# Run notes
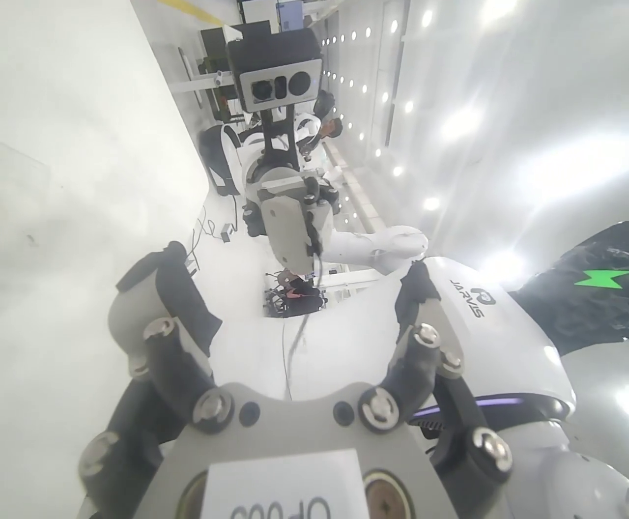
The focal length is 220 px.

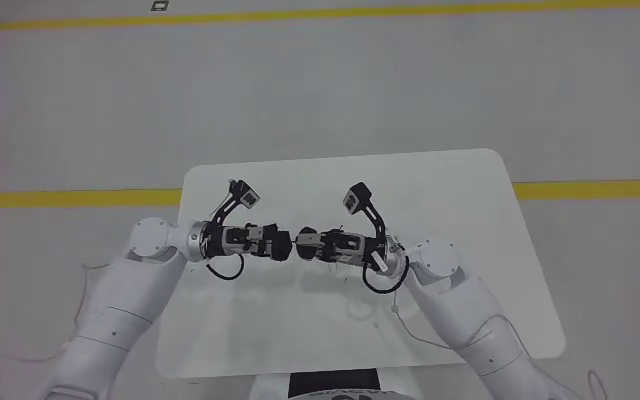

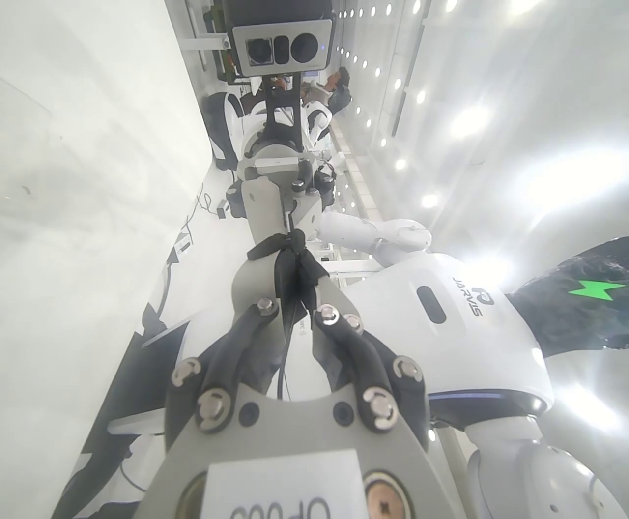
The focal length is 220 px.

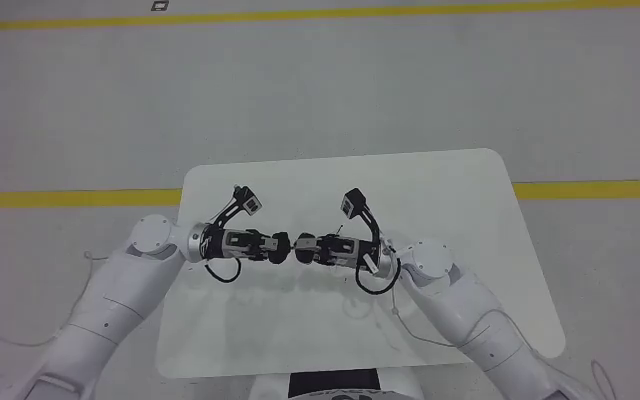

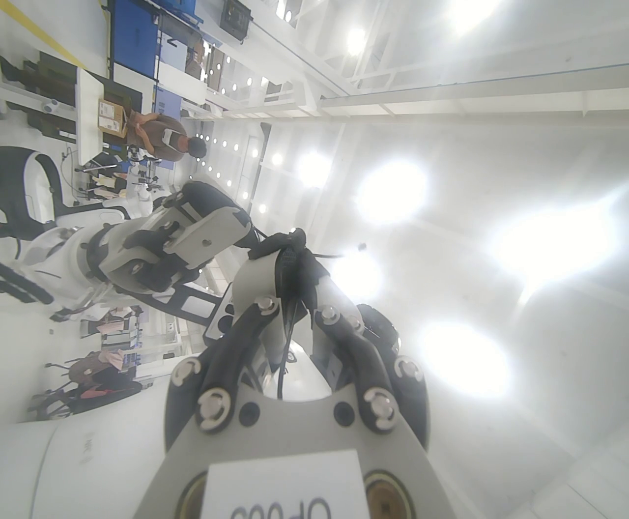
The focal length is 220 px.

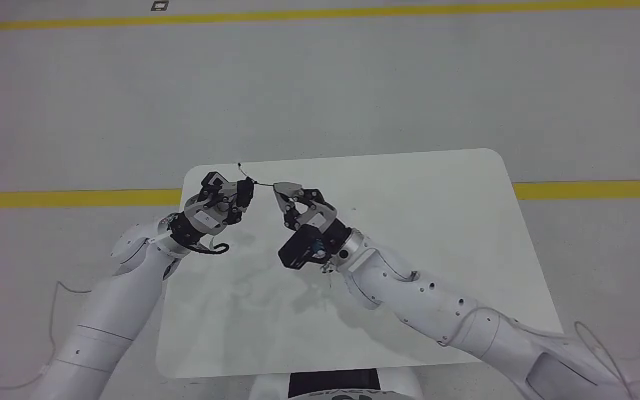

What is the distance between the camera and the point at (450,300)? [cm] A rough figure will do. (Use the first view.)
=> about 35 cm
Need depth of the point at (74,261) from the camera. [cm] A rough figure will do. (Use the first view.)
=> about 27 cm
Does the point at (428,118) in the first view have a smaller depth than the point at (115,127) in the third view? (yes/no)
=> no
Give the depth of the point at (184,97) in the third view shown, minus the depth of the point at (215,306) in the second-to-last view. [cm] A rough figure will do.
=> 31 cm
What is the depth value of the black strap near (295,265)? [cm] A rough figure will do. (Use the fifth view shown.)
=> about 12 cm
